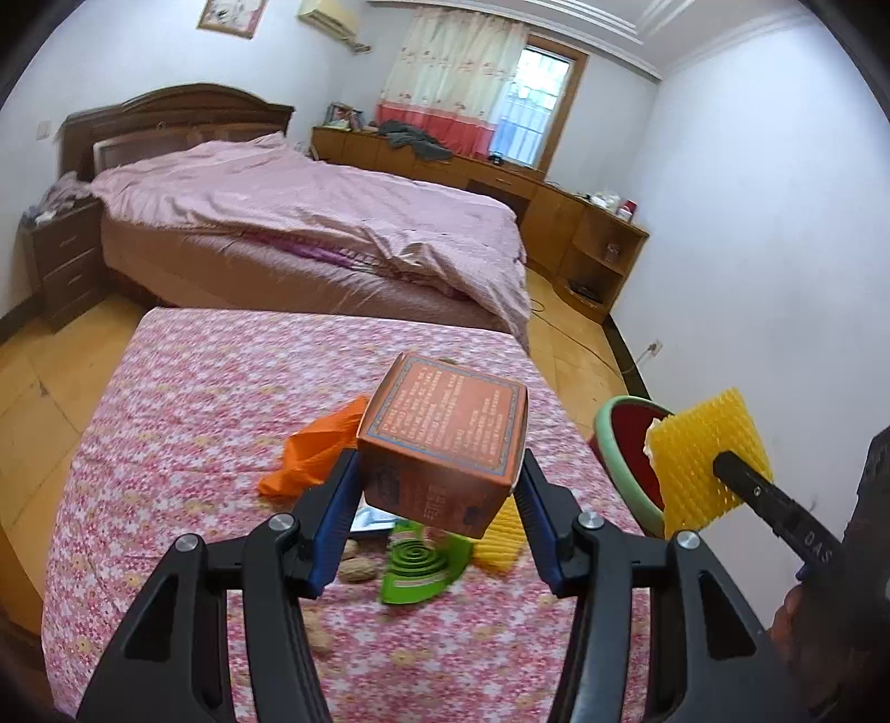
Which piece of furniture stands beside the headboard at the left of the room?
A dark nightstand with drawers
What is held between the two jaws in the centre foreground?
They are holding a reddish-brown box with printed text on it.
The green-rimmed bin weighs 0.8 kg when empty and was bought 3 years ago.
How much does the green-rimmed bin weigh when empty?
The green-rimmed bin weighs 0.8 kg when empty.
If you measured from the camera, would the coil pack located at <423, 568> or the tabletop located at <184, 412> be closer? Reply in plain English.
The coil pack is nearer the lens.
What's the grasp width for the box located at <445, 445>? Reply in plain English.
Something like 4.8 cm.
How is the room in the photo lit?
It is brightly lit, with daylight showing through the window.
